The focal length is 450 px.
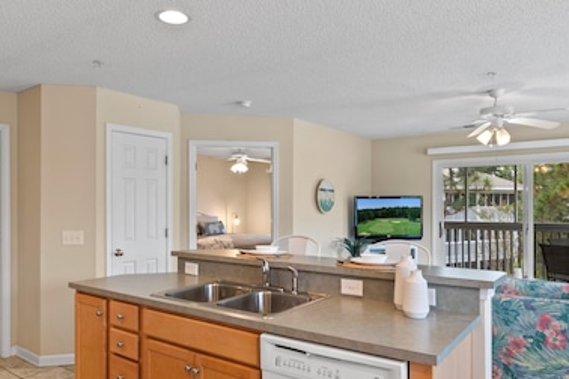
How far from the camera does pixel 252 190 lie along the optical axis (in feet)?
35.5

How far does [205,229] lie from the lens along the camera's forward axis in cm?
933

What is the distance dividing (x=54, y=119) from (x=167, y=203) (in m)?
1.27

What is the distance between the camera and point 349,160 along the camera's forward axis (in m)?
6.69

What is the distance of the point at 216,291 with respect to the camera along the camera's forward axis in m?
2.79

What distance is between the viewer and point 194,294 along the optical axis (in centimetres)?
276

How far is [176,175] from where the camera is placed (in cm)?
477

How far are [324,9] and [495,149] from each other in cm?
459

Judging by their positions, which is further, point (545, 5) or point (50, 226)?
point (50, 226)

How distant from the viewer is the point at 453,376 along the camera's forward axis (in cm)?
173

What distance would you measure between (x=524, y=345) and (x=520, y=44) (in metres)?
1.93

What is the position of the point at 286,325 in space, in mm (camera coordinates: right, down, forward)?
(10, 566, 1848)

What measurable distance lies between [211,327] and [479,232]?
5.46 meters

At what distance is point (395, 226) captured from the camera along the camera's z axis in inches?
262

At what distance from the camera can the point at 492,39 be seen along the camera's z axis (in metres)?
2.83

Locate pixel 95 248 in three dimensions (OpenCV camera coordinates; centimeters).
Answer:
(-167, 53, 399)

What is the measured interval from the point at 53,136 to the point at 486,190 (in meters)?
5.52

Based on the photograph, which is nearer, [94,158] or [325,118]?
[94,158]

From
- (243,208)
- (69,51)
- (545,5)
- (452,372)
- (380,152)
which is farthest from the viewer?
(243,208)

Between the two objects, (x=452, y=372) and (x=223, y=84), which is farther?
(x=223, y=84)

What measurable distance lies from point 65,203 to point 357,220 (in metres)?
4.02

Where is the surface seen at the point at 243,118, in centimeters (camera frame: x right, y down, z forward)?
(-48, -83, 531)

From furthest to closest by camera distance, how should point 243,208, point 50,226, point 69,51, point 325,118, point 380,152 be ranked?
point 243,208 > point 380,152 > point 325,118 > point 50,226 > point 69,51
